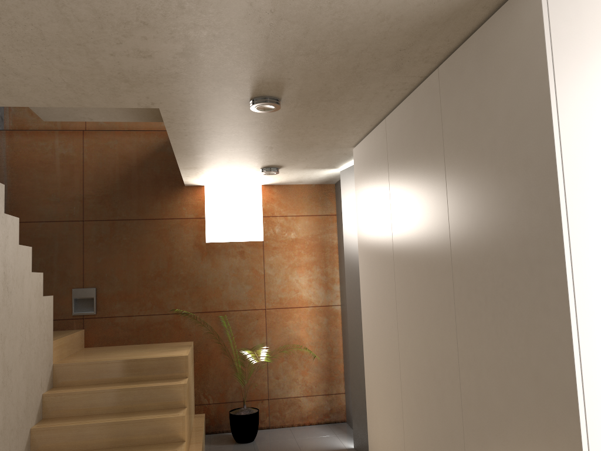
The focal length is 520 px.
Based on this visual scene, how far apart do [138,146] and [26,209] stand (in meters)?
1.26

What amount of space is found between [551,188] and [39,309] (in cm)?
358

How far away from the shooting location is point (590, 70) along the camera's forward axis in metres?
1.72

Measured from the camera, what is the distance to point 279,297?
547 cm

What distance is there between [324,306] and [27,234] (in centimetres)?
308

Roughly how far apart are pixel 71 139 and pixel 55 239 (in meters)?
1.03

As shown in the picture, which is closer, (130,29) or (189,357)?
(130,29)

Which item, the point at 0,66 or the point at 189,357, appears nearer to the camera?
the point at 0,66

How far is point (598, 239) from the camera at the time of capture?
1.66 metres

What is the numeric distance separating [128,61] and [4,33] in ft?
1.60

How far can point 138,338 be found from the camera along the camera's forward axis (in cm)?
520

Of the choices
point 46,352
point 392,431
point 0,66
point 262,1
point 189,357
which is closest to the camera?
point 262,1

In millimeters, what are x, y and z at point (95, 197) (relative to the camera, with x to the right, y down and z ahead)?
(-2080, -289, 5278)

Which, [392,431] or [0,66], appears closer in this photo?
[0,66]

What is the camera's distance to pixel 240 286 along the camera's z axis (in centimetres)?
541

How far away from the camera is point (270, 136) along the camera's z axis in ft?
12.0

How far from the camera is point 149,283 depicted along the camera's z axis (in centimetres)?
527

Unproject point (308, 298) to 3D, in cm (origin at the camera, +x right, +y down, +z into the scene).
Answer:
(8, 77, 552)

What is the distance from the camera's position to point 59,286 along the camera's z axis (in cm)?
514

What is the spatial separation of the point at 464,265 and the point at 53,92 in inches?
86.6

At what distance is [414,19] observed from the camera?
6.74ft

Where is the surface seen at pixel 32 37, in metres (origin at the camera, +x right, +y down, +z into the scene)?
(-1.07, -0.75, 2.07)

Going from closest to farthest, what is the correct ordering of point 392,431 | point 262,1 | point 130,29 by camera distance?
point 262,1, point 130,29, point 392,431
